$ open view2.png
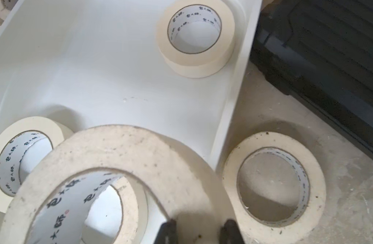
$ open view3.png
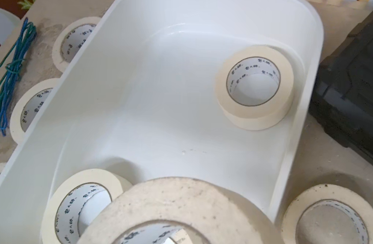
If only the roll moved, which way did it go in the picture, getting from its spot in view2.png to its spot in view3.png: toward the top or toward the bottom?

toward the bottom

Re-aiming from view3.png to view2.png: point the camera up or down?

down

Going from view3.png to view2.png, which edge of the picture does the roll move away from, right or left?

right

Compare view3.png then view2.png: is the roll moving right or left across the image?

left

